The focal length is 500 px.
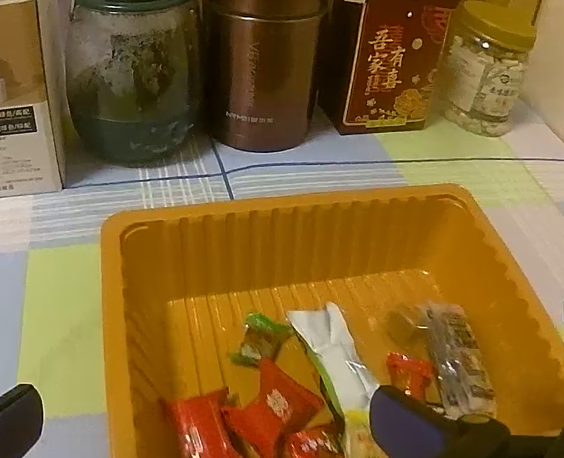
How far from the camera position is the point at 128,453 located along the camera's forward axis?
204mm

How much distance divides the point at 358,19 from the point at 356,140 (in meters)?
0.13

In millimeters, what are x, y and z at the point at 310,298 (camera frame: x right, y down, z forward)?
(21, 50, 365)

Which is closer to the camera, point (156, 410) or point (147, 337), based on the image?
point (156, 410)

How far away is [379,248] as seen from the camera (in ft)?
1.24

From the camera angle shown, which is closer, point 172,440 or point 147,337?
point 172,440

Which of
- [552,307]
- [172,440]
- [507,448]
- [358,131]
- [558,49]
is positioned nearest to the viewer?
[507,448]

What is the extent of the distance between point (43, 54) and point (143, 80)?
0.09 m

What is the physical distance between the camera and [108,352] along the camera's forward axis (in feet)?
0.80

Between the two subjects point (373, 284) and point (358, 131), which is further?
point (358, 131)

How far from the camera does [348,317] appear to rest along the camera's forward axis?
356 millimetres

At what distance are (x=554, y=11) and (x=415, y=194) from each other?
438mm

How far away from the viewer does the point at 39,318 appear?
317mm

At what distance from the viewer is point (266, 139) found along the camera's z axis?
1.559ft

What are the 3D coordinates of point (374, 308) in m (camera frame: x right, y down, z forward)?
(0.069, 0.057, 0.366)

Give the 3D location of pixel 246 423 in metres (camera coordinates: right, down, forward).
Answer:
(-0.018, 0.106, 0.259)

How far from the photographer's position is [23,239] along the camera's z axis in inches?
14.38

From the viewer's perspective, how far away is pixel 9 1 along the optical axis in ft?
0.94

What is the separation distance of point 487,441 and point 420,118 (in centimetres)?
49.5

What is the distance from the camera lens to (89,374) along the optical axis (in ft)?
0.97

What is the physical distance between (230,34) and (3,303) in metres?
0.29

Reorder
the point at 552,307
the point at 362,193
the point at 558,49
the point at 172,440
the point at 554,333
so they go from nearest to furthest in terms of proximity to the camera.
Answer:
the point at 172,440 < the point at 554,333 < the point at 362,193 < the point at 552,307 < the point at 558,49

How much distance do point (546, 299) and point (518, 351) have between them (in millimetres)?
119
